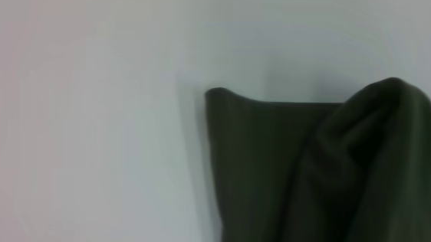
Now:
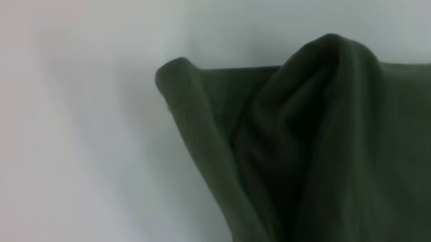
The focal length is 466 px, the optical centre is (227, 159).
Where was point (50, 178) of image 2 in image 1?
[149, 180]
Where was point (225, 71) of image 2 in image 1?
[295, 102]
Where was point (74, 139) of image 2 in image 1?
[170, 149]
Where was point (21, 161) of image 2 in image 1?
[127, 163]
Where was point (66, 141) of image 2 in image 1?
[163, 150]
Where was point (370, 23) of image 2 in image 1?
[416, 72]
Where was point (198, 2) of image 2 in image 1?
[273, 43]
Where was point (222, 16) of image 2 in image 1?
[293, 56]
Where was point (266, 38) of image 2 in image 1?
[328, 78]
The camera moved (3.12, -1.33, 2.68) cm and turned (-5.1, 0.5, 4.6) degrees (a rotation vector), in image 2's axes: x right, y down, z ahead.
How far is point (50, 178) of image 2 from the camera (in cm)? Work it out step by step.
Match in image 1: (149, 180)
Lens distortion: small
Without the rotation = (149, 180) rotated by (5.1, -0.5, -4.6) degrees = (145, 145)
Disparity in x = 145 - 50 = 95 px
Pixels from centre = 145 - 227 = -82 px
Depth = (focal length * move right - pixels from centre * move ahead) / disparity = (466 * 3.12 - (-82) * 2.68) / 95 = (1453.92 - (-219.76)) / 95 = 1673.68 / 95 = 17.6 cm
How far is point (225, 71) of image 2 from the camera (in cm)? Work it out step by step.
Match in image 1: (295, 102)
Lens distortion: small
Without the rotation = (295, 102) rotated by (5.1, -0.5, -4.6) degrees = (285, 54)
Disparity in x = 285 - 225 = 60 px
Pixels from centre = 285 - 227 = 58 px
Depth = (focal length * move right - pixels from centre * move ahead) / disparity = (466 * 3.12 - 58 * 2.68) / 60 = (1453.92 - 155.44) / 60 = 1298.48 / 60 = 21.6 cm
